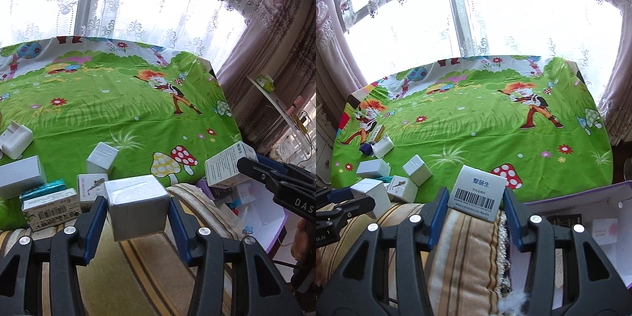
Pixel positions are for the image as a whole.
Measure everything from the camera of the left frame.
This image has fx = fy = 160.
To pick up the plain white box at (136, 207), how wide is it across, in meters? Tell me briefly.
0.044 metres or so.
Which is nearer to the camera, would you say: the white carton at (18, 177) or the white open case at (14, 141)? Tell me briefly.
The nearer one is the white carton.
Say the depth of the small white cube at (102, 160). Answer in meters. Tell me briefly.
I'd say 0.224 metres.
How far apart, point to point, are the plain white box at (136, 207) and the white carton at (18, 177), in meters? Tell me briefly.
Just about 0.175 metres.
